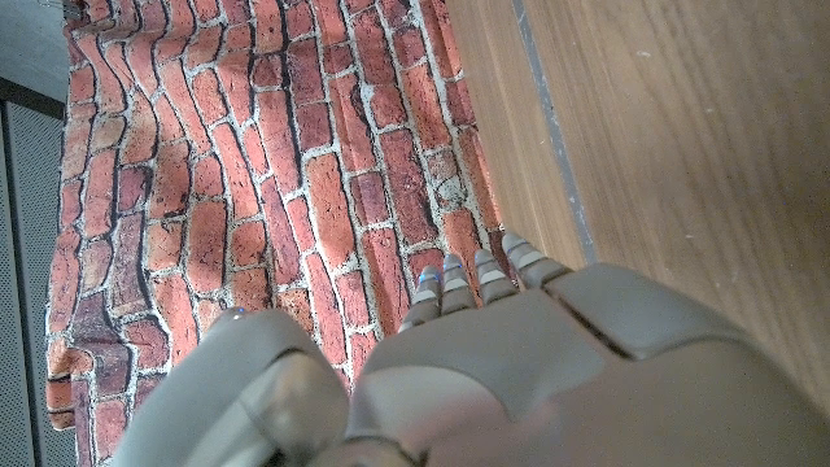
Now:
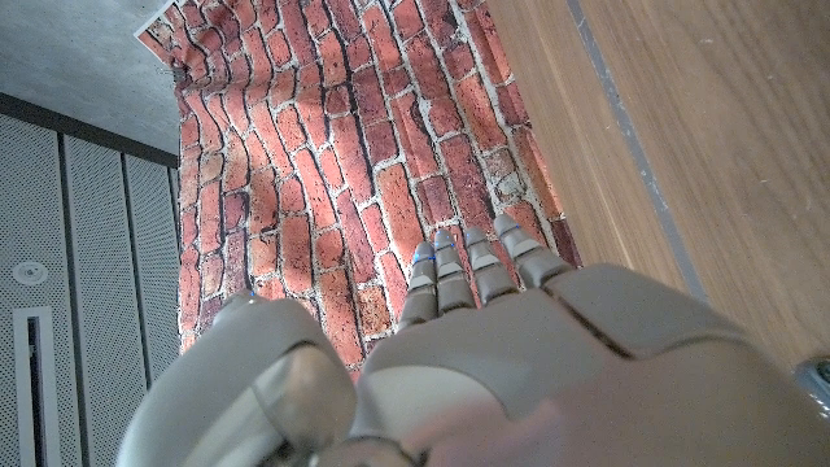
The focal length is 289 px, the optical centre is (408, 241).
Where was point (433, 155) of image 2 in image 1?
[372, 147]
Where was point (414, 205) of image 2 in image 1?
[346, 202]
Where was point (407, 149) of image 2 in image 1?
[343, 138]
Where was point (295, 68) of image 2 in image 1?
[222, 25]
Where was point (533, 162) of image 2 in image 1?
[477, 168]
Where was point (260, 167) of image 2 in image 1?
[171, 139]
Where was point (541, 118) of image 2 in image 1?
[485, 122]
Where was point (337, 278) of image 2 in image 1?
[254, 278]
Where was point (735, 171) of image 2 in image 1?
[661, 218]
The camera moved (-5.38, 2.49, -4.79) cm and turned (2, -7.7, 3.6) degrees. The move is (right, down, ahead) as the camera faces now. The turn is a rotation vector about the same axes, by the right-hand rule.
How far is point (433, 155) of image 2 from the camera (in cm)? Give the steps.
Same point in image 1: (372, 147)
Lens distortion: small, but non-square pixels can throw off triangulation
Depth ≈ 57.1 cm
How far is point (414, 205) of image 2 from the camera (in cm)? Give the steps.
Same point in image 1: (346, 202)
Lens distortion: small
With the camera's turn undone = (346, 202) rotated by (-2, 7.7, -3.6) degrees = (384, 216)
Parallax in x = 384 - 414 = -30 px
Pixels from centre = 384 - 408 = -24 px
Depth = (focal length * move right - pixels from centre * move ahead) / parallax = (289 * (-5.38) - (-24) * (-4.79)) / (-30) = (-1554.82 - 114.96) / (-30) = -1669.78 / (-30) = 55.7 cm
